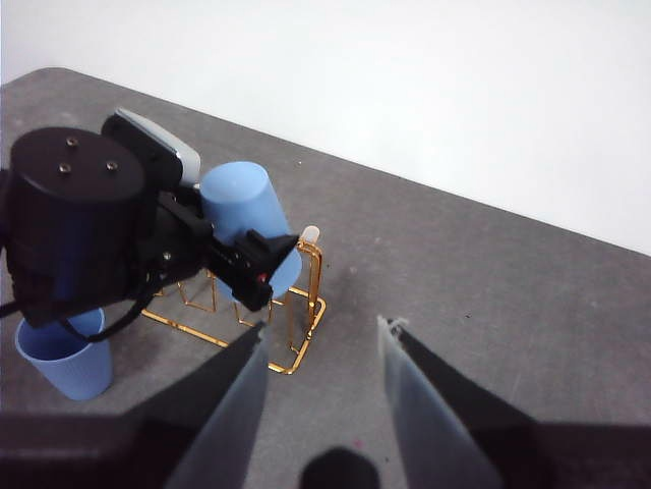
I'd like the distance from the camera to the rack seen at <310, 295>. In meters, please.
0.547 m
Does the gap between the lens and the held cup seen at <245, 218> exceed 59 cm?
no
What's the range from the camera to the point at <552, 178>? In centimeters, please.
81.2 cm
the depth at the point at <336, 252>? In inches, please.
29.0 in
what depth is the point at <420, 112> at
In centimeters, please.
81.4 cm
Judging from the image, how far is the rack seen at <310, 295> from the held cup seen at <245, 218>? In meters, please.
0.238 m
